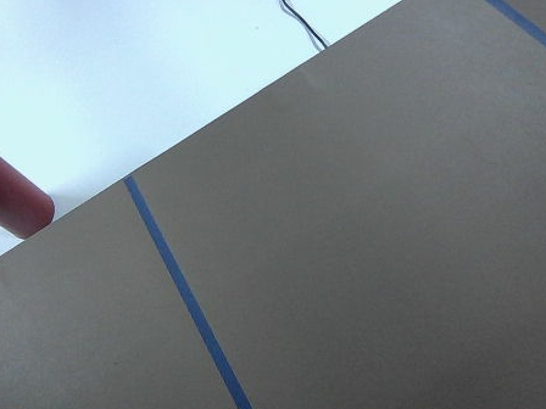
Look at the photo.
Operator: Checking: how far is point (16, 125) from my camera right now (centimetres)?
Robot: About 78.9 centimetres.
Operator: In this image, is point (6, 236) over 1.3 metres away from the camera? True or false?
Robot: False.
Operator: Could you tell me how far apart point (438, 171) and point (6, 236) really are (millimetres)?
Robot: About 533 millimetres.
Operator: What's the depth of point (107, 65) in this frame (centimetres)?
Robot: About 80.0 centimetres.
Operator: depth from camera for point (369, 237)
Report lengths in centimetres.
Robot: About 48.8 centimetres.
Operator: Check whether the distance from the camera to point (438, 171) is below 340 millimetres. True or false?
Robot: False.
